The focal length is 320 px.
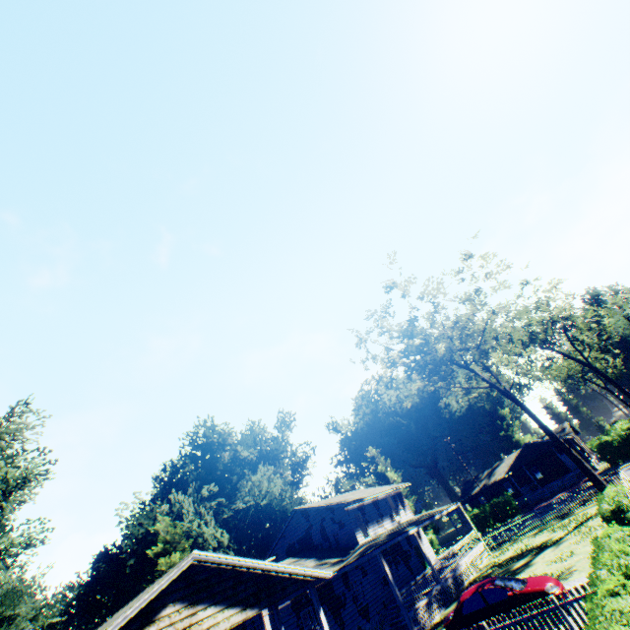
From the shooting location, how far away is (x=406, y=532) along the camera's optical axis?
22.5 meters

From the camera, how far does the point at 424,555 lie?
22.3 meters

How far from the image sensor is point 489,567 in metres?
23.8

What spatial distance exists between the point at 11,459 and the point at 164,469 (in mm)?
24463

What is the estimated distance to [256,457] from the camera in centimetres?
4884

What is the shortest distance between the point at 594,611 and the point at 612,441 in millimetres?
44222

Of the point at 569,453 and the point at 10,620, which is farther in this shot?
the point at 10,620

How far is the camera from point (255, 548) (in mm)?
41969

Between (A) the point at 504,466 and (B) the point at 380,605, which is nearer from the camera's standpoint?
(B) the point at 380,605

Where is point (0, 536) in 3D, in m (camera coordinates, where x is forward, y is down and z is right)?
(30.30, 21.35, -30.25)

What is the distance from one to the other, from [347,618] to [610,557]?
18.8 metres

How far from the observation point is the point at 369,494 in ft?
96.6

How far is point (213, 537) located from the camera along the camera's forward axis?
34.5m

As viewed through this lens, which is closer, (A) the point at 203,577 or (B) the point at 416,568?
(A) the point at 203,577

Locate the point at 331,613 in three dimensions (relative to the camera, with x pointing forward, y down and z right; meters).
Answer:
(20.14, 19.10, 1.04)

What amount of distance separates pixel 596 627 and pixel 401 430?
70.2 meters

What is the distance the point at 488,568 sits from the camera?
2358cm

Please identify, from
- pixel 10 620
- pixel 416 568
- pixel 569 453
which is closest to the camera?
pixel 569 453

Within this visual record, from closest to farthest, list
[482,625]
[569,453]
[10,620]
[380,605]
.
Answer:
[482,625] < [380,605] < [569,453] < [10,620]

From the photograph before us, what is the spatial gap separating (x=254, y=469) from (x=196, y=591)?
131 feet

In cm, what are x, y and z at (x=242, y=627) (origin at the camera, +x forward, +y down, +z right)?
(1449, 1438, -333)

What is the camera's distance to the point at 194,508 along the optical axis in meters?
40.6

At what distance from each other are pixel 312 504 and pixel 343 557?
6878 millimetres
